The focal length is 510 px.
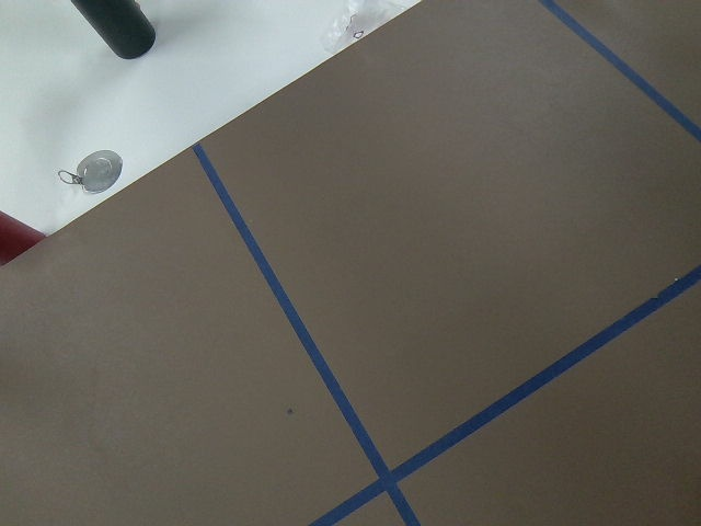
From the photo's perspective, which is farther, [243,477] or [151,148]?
[151,148]

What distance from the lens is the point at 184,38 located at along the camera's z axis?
0.748 metres

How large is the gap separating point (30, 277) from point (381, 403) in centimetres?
39.9

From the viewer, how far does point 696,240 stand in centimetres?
43.0

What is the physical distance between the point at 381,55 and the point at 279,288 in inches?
11.02

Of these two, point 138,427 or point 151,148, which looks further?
point 151,148

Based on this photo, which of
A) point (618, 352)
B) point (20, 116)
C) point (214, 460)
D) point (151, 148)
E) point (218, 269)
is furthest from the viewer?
point (20, 116)

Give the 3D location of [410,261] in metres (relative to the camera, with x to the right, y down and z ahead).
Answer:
(0.055, -0.004, 0.471)

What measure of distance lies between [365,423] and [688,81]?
439mm

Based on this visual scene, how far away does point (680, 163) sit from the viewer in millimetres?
455

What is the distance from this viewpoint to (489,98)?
513mm

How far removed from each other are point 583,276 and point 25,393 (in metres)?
0.536

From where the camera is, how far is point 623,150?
46.9 centimetres

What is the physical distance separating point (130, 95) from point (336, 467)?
0.598 m

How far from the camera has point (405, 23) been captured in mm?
563

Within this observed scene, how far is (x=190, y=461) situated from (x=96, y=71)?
0.607 metres

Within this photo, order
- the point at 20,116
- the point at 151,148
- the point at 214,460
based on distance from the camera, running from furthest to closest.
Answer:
the point at 20,116, the point at 151,148, the point at 214,460

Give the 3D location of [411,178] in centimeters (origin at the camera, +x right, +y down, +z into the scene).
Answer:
(6.0, -8.6, 49.9)

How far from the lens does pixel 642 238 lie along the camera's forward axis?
43.9cm

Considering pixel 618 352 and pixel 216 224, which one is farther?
pixel 216 224

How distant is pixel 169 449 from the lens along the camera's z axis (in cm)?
45.3

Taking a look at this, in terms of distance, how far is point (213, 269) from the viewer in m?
0.506

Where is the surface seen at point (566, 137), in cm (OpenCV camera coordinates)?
(20.6, -12.1, 48.3)
